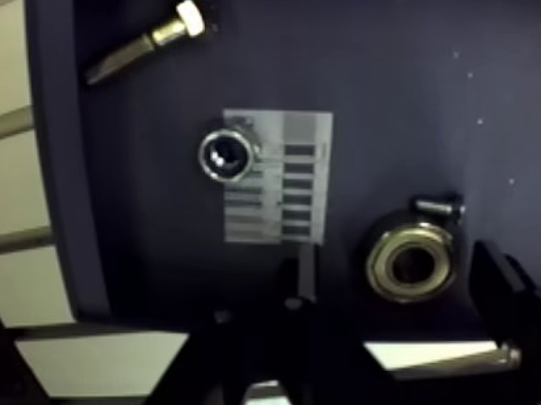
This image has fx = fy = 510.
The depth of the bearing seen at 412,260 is 178 mm.
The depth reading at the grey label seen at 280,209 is 178 mm.
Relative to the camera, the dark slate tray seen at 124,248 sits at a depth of 183 mm.
